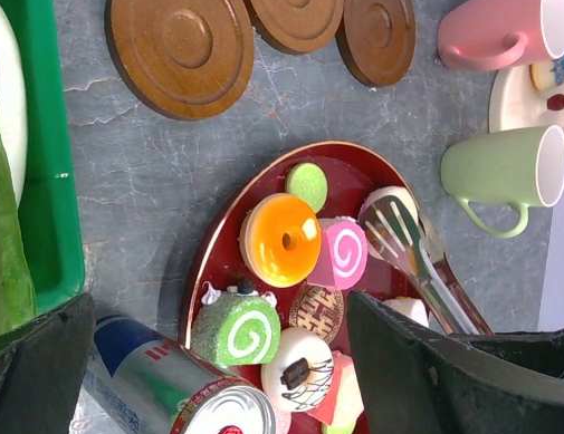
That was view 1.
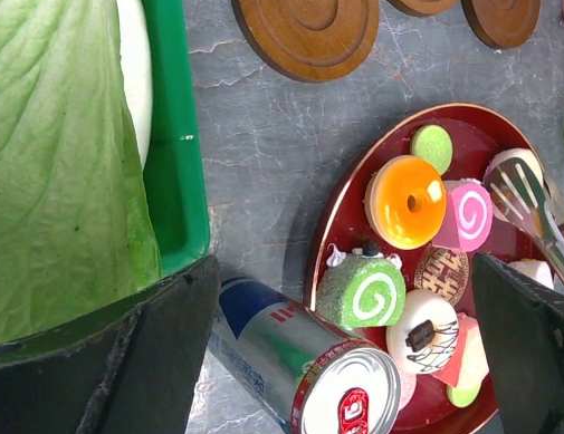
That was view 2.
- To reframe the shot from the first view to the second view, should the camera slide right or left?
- left
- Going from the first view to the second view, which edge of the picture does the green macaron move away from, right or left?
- left
